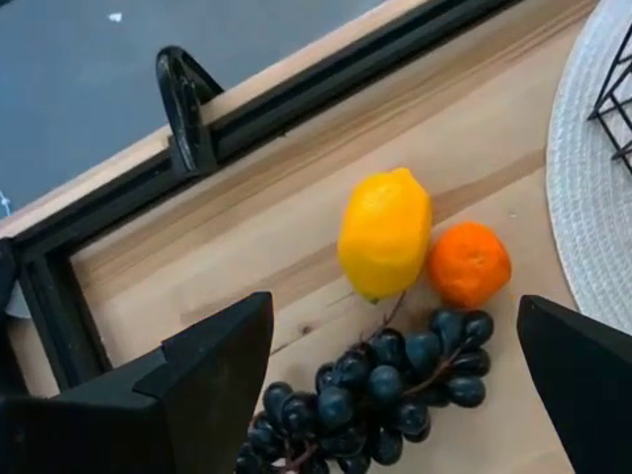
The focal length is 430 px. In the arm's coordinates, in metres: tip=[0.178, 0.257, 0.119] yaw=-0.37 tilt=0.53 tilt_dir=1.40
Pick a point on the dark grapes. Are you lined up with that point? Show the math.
Dark grapes: pixel (377, 396)
Spot straight below the gripper: (413, 315)
Error right in the image ~ -0.018 m
Error up in the image ~ -0.037 m
Image right, in the arm's axes = (cos(yaw), sin(yaw)) = (cos(-0.37), sin(-0.37)) = (0.932, -0.362)
Image up, in the arm's axes = (-sin(yaw), cos(yaw)) = (0.362, 0.932)
Move = error right * image right + error up * image up = -0.018 * (0.932, -0.362) + (-0.037) * (0.362, 0.932) = (-0.030, -0.028) m
New position = tip + move = (0.178, 0.257) + (-0.030, -0.028) = (0.148, 0.229) m
Length of the move = sqrt((-0.030)**2 + (-0.028)**2) = 0.041 m
Lined up (within 0.02 m)? 0.041 >= 0.02, so no
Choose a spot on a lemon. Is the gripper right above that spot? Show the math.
Lemon: pixel (383, 235)
Spot straight below the gripper: (413, 315)
Error right in the image ~ -0.014 m
Error up in the image ~ 0.038 m
Image right, in the arm's axes = (cos(yaw), sin(yaw)) = (cos(-0.37), sin(-0.37)) = (0.932, -0.362)
Image up, in the arm's axes = (-sin(yaw), cos(yaw)) = (0.362, 0.932)
Move = error right * image right + error up * image up = -0.014 * (0.932, -0.362) + 0.038 * (0.362, 0.932) = (0.001, 0.040) m
New position = tip + move = (0.178, 0.257) + (0.001, 0.040) = (0.179, 0.297) m
Length of the move = sqrt(0.001**2 + 0.040**2) = 0.040 m
Lined up (within 0.02 m)? 0.040 >= 0.02, so no
